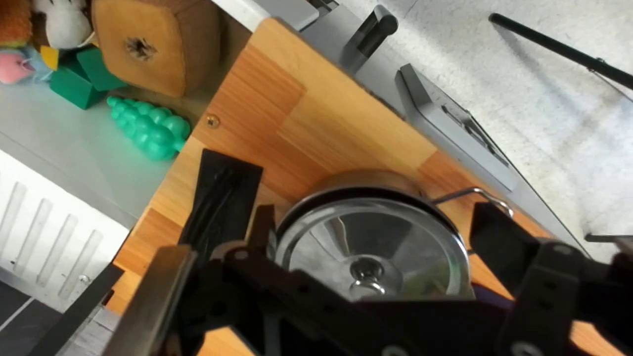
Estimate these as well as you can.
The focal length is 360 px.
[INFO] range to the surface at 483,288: 21.5 cm
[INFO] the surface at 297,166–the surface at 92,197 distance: 14.5 cm
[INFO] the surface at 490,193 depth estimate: 18.7 cm
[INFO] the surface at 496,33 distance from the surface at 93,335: 75.4 cm
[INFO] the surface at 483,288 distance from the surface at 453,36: 60.6 cm
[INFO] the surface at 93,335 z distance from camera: 25.9 cm
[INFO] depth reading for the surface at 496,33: 67.9 cm
